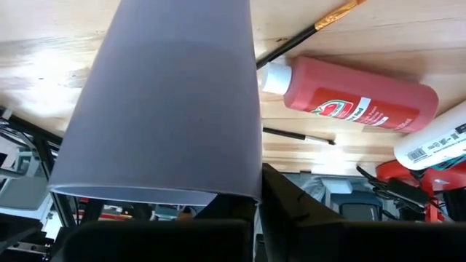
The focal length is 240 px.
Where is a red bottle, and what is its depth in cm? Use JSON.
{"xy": [328, 89], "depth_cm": 20.7}
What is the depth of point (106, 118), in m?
0.08
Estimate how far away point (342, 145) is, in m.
0.40
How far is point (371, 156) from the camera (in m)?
0.43
